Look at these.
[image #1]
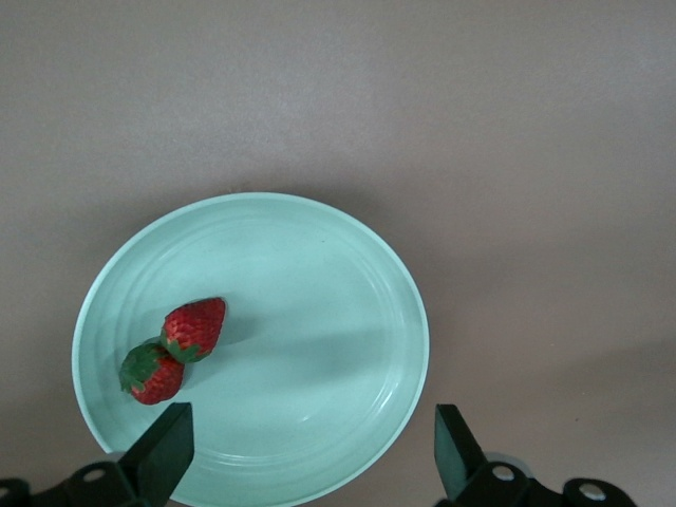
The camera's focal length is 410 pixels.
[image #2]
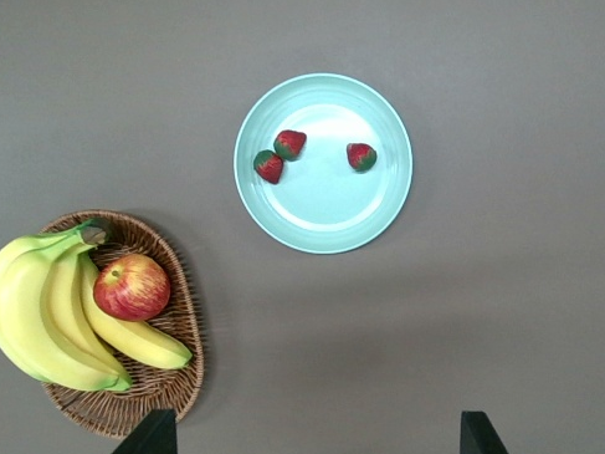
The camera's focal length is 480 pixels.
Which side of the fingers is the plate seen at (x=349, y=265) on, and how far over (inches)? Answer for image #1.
Right 0.6in.

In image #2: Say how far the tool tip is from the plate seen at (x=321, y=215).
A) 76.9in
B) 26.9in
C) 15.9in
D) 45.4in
C)

